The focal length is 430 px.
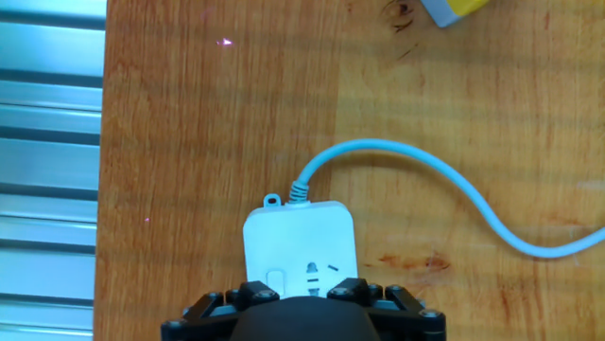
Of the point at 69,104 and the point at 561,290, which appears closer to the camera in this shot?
the point at 69,104

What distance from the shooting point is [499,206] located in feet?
1.035

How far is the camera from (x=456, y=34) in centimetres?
30.5

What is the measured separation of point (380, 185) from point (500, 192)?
89 millimetres

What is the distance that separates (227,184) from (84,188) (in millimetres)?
102

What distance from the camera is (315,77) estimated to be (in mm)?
304

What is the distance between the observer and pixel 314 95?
1.001ft

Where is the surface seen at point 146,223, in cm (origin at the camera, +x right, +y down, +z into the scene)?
(-11.5, 3.3, 30.9)

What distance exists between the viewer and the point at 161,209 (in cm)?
30.8

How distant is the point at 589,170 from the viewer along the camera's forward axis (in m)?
0.315

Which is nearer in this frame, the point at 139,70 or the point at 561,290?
the point at 139,70

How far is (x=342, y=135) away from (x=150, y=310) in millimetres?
189

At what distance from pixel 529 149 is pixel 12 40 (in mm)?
376

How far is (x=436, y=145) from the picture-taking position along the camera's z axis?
311 mm

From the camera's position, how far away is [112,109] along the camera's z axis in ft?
0.991

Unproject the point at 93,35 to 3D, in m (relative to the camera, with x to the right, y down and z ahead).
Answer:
(-0.148, -0.098, 0.298)

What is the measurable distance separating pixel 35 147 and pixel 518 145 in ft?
1.137

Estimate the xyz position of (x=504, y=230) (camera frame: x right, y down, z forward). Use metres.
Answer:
(0.141, 0.038, 0.305)

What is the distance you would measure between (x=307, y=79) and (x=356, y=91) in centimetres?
3.6

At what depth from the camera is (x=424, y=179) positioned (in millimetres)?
312
